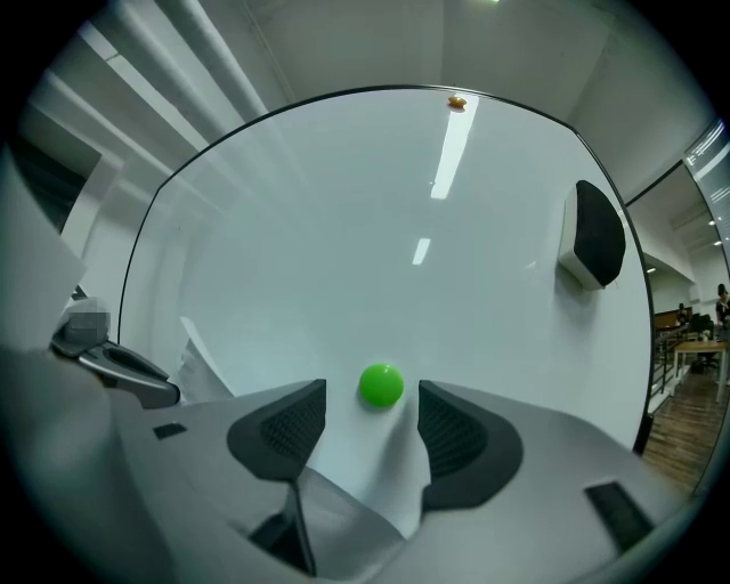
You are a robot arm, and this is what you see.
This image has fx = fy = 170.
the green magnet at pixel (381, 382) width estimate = 3 cm
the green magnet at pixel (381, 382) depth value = 11 cm
